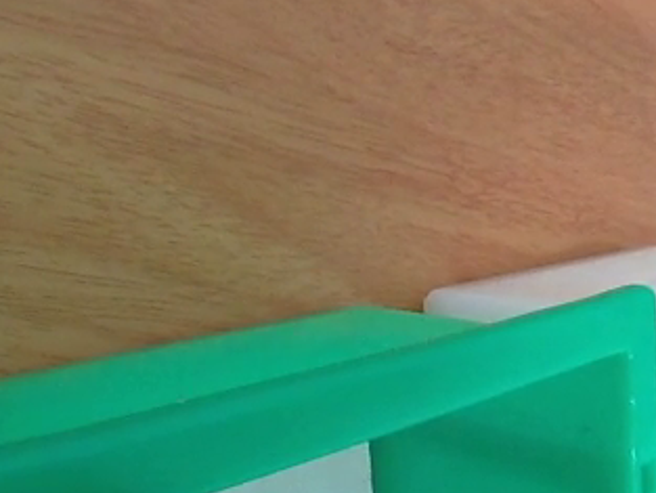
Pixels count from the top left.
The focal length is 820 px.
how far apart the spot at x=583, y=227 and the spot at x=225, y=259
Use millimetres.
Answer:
Approx. 126 millimetres.
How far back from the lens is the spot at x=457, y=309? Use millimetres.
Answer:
Approx. 207 millimetres.
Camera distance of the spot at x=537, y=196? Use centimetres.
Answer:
Approx. 24.1 centimetres.
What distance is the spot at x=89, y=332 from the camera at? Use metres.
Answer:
Approx. 0.166 metres.
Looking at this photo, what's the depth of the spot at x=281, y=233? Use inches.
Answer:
Approx. 7.5 inches.
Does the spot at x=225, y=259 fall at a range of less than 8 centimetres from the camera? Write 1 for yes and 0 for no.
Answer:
0
